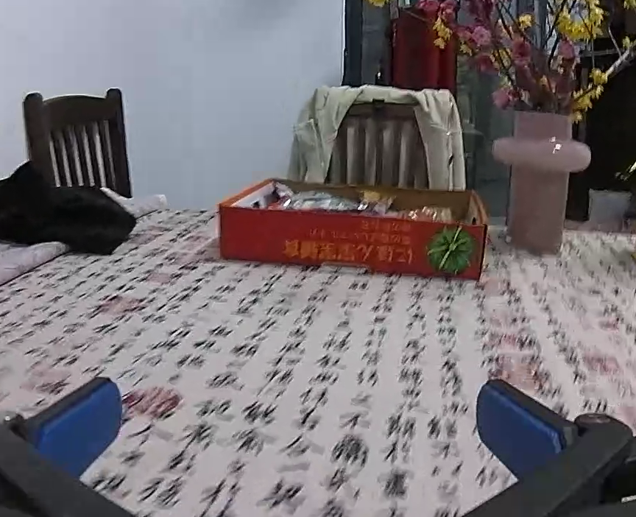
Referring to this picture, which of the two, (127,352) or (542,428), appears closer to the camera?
(542,428)

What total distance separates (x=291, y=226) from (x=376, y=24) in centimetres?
169.2

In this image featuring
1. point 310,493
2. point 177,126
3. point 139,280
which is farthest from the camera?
point 177,126

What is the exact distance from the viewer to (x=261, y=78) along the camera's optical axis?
6.824 feet

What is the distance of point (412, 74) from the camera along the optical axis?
1617 millimetres

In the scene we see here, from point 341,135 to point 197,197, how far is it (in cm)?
79.6

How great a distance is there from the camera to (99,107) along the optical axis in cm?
133.1

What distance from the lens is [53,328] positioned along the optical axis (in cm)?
46.2

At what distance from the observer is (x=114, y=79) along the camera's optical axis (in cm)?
143.5

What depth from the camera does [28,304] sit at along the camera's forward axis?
1.683 ft

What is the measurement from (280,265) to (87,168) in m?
0.864

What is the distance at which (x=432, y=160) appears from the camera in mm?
1541

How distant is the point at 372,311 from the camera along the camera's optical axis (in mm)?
529

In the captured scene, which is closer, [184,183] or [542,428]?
[542,428]

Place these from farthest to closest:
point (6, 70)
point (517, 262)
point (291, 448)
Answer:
1. point (6, 70)
2. point (517, 262)
3. point (291, 448)

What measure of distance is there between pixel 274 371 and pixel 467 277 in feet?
0.974

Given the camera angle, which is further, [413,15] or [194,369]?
[413,15]

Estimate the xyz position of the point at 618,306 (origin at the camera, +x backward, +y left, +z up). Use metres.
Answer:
(-0.540, -0.332, -0.053)

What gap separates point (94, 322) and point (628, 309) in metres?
0.550

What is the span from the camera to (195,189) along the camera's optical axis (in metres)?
2.112

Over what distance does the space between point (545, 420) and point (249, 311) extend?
0.437 metres

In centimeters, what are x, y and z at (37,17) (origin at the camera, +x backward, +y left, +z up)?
(-104.5, 63.7, 55.1)

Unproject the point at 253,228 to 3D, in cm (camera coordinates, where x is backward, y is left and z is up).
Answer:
(-65.5, 7.7, 3.6)
